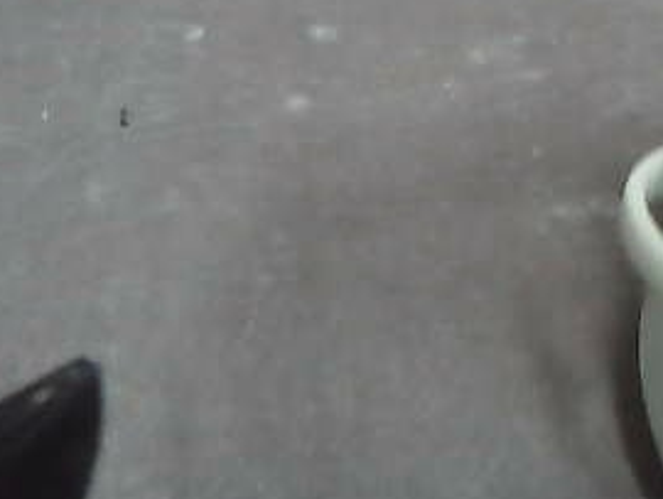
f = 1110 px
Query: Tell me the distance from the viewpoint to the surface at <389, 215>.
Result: About 17.6 in.
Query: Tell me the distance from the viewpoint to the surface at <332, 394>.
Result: About 14.5 in.
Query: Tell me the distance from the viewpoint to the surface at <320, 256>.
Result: About 16.8 in.
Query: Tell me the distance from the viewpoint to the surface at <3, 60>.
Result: About 21.2 in.
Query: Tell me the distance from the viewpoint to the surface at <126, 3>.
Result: About 23.2 in.
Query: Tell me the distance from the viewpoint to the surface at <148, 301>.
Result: About 15.9 in.
